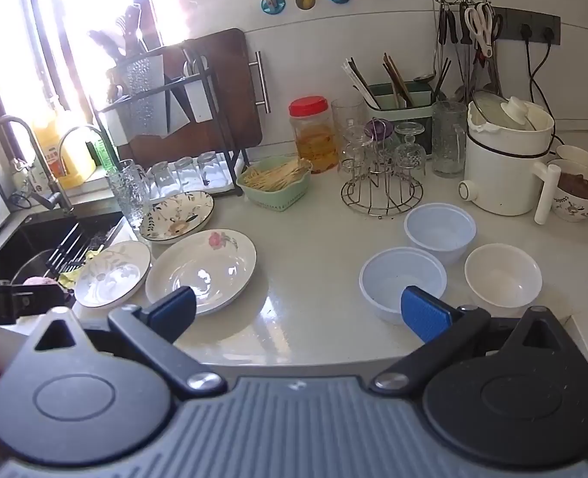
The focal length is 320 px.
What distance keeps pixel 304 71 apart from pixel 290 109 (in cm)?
10.5

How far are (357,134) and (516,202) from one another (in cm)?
33.6

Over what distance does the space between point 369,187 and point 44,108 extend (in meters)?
1.081

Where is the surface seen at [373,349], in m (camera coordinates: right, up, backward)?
(0.100, -0.143, -0.382)

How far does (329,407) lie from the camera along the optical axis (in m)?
0.051

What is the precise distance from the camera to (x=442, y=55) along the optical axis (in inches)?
23.22

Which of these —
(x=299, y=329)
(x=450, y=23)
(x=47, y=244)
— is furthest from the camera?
(x=47, y=244)

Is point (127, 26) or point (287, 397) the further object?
point (127, 26)

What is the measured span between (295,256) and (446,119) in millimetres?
405

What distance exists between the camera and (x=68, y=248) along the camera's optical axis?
0.797 meters

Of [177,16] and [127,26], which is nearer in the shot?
[127,26]

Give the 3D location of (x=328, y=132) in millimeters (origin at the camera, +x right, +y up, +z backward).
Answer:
(80, 247, -713)

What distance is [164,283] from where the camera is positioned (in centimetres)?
53.1

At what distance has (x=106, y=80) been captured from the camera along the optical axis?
1.860 ft

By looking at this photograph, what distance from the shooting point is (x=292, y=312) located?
0.456m

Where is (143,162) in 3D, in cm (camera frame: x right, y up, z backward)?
(-40.8, 19.9, -77.6)

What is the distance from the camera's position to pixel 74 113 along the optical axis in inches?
34.31

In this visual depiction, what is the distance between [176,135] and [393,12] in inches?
24.01

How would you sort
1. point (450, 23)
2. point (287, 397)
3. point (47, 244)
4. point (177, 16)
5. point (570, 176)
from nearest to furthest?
point (287, 397) → point (570, 176) → point (450, 23) → point (177, 16) → point (47, 244)

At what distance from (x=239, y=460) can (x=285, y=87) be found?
78.7cm

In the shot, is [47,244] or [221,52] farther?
[47,244]

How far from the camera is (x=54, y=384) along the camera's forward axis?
0.046m

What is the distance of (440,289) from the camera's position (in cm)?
38.0
